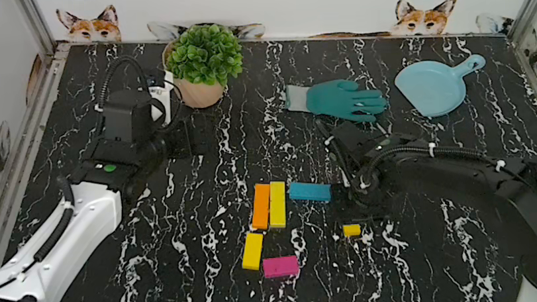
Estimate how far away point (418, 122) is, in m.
1.085
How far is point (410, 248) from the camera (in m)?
0.902
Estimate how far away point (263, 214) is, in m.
0.937
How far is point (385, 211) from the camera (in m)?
0.847
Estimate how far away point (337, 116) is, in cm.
109.4
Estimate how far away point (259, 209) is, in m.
0.942
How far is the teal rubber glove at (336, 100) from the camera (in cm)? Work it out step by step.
Actual size: about 22.9 cm
Edges: (285, 96), (387, 103)
Size in the image = sqrt((387 - 285)^2 + (103 - 96)^2) = 102 px
Focal length: about 490 px
Depth = focal length * actual size / size in the image = 490 * 22.9 / 102 = 110.0 cm
